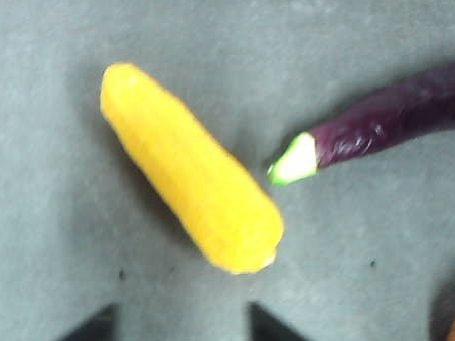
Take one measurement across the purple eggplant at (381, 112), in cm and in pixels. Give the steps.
True span ~ 3.3 cm
Opposite edges: (374, 91), (392, 145)
Apparent span = sqrt((392 - 374)**2 + (145 - 91)**2) = 57 px
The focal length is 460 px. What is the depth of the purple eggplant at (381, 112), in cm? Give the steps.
Depth = focal length * true span / apparent span = 460 * 3.3 / 57 = 26.6 cm
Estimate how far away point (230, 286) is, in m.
0.261
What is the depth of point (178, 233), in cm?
26.4
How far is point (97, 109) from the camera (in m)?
0.275
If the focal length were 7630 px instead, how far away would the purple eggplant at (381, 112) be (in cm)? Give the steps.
Depth = focal length * true span / apparent span = 7630 * 3.3 / 57 = 441.7 cm
